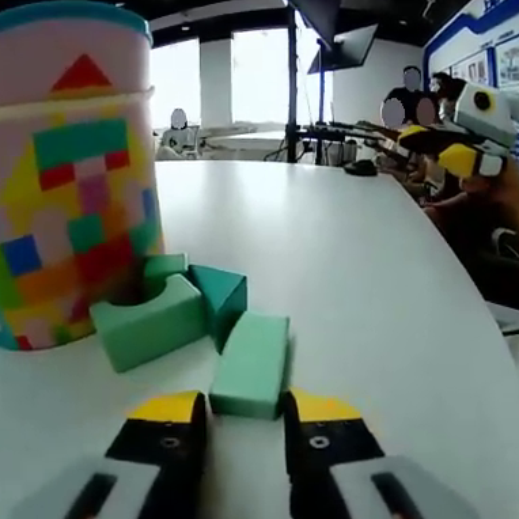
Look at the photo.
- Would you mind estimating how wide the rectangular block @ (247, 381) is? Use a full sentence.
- To grasp the rectangular block @ (247, 381), the gripper must open about 2.9 centimeters.
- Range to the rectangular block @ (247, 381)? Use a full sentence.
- The depth of the rectangular block @ (247, 381) is 11.9 centimeters.
